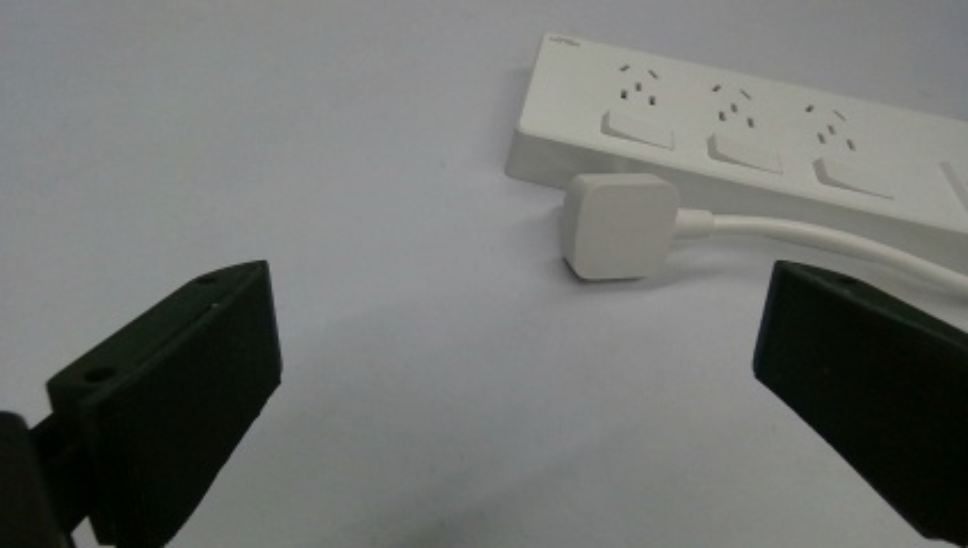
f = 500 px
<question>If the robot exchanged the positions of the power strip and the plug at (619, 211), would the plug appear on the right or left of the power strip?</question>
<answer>Right</answer>
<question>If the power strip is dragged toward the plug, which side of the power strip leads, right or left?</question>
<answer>Left</answer>
